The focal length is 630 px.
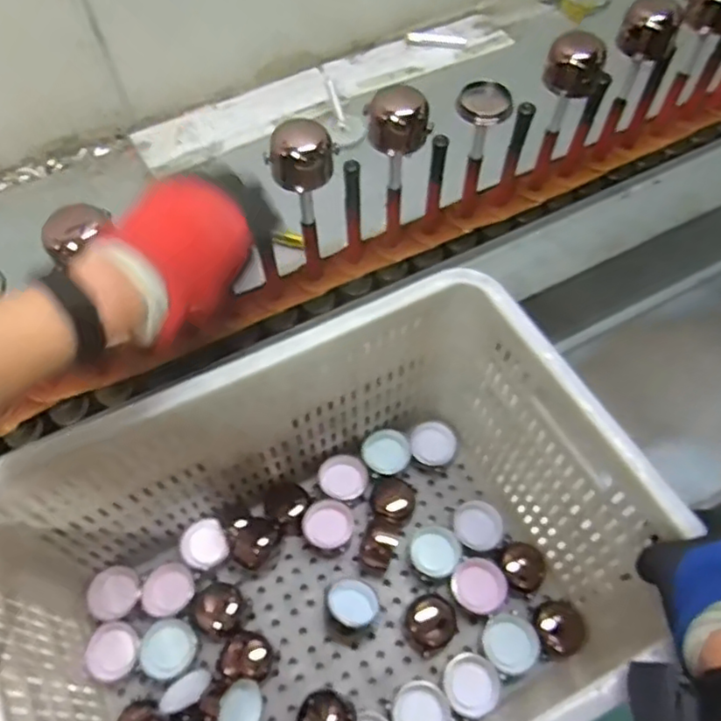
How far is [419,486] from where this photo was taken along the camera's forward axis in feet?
2.575

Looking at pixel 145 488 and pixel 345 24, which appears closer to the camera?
pixel 145 488

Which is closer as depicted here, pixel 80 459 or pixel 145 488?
pixel 80 459

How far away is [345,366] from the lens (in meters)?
0.613

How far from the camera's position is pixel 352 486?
2.502 ft

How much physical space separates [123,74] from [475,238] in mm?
508

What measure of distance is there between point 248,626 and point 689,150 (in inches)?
32.83

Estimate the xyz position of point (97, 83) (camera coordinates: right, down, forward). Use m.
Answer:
(-0.343, -0.362, 0.819)

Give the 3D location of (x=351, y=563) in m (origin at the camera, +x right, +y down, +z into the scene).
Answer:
(-0.011, 0.237, 0.731)

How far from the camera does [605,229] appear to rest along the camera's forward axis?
0.777 m

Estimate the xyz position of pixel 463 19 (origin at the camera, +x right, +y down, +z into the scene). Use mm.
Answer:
(164, -543, 1000)

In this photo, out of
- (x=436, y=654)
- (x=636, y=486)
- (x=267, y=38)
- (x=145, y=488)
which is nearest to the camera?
(x=636, y=486)

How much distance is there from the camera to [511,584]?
0.716 metres

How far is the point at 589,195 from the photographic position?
823mm

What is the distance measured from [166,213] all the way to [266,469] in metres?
0.352

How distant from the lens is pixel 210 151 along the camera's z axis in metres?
0.860

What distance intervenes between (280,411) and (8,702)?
316mm

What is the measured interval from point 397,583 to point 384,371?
0.820ft

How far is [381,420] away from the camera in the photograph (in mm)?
760

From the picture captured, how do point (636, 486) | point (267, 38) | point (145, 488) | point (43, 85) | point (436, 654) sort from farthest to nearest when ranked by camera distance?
point (267, 38) > point (43, 85) > point (436, 654) > point (145, 488) > point (636, 486)

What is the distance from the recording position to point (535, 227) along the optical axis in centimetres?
79.1

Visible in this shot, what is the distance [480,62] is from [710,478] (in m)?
0.672

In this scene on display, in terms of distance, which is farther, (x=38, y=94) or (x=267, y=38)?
(x=267, y=38)
